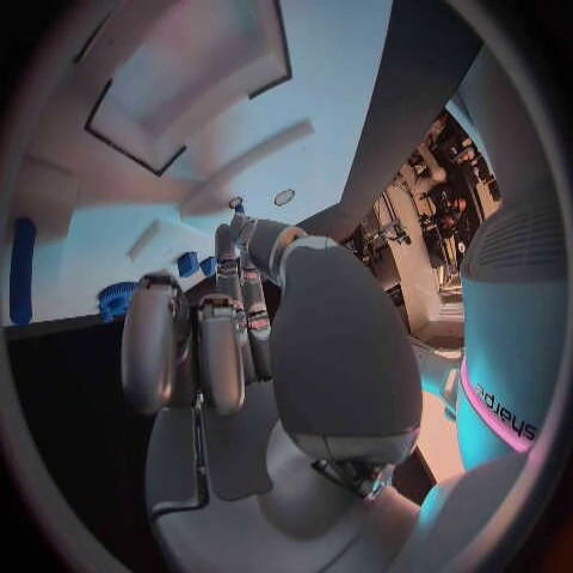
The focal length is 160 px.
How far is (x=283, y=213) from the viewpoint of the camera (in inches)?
7.33

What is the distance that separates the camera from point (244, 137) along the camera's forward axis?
0.08 meters

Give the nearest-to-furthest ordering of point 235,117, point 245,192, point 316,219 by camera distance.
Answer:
point 235,117, point 245,192, point 316,219

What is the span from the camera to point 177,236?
0.415ft

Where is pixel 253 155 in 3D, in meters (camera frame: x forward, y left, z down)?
(0.092, 0.019, -0.069)

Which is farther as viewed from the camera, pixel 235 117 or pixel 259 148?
pixel 259 148

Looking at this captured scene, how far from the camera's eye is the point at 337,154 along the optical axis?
0.411ft

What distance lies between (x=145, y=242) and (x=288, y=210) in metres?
0.15

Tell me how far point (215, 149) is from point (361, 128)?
0.12m

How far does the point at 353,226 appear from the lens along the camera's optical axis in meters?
0.47

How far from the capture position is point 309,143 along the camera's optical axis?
100 mm

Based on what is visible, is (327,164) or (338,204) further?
(338,204)

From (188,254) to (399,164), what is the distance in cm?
30.8

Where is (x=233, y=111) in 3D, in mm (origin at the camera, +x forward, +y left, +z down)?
(61, 25, -71)

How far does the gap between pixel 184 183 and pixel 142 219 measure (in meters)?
0.04

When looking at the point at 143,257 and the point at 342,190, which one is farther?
the point at 342,190

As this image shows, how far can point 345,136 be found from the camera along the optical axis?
10.6 cm

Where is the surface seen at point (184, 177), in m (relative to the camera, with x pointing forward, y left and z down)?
(0.082, 0.062, -0.055)

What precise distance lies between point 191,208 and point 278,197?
81mm

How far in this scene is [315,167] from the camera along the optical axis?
0.432ft

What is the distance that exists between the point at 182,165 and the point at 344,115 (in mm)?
111

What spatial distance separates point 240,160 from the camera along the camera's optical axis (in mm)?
92

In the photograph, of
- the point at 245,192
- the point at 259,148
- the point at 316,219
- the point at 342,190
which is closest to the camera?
the point at 259,148
